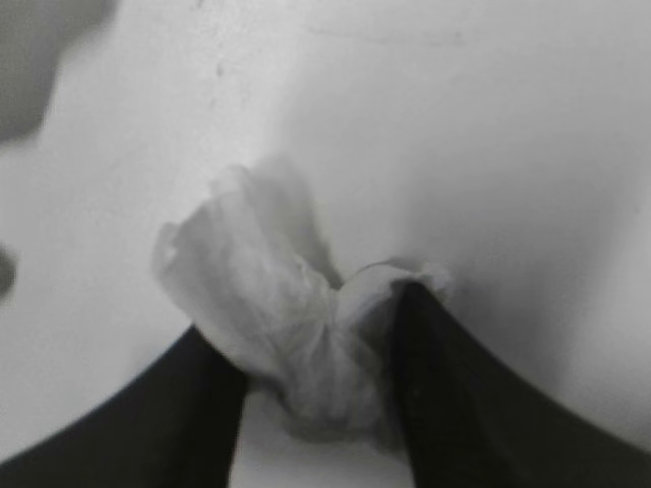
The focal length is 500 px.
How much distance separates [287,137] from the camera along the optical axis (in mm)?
108

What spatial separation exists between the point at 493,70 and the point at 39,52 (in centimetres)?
9.5

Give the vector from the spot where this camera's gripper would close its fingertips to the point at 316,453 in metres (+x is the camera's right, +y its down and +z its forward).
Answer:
(-0.002, 0.032, 0.005)

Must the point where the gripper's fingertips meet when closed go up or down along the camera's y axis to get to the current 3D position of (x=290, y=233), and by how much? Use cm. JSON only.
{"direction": "up", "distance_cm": 2.4}

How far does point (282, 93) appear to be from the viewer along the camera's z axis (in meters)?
0.11

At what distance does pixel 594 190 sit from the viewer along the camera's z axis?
10.9 cm

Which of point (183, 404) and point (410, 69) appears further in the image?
point (410, 69)

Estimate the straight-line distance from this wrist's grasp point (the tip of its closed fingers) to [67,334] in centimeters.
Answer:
6.2

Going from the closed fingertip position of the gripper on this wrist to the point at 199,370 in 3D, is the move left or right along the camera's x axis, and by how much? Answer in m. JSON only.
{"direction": "left", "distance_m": 0.020}

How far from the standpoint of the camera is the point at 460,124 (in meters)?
0.11

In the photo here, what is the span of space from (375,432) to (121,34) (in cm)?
10.1

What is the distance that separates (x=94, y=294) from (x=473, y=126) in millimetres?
95

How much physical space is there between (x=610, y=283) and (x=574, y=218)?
0.02 metres

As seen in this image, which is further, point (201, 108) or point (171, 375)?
point (201, 108)

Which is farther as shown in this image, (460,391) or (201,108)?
(201,108)

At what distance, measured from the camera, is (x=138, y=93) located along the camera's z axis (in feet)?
0.35

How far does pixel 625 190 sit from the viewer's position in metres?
0.11

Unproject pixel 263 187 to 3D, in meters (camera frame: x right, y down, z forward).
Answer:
(-0.014, -0.008, 0.111)

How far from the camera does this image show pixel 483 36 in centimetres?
10.2

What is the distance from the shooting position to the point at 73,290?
0.12 m

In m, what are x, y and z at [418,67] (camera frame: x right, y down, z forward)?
(0.019, -0.033, 0.104)

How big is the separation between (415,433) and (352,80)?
73mm

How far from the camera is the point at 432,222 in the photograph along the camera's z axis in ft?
0.37

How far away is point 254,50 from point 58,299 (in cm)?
7.4

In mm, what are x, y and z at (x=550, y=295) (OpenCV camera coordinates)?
(51, 16, 115)
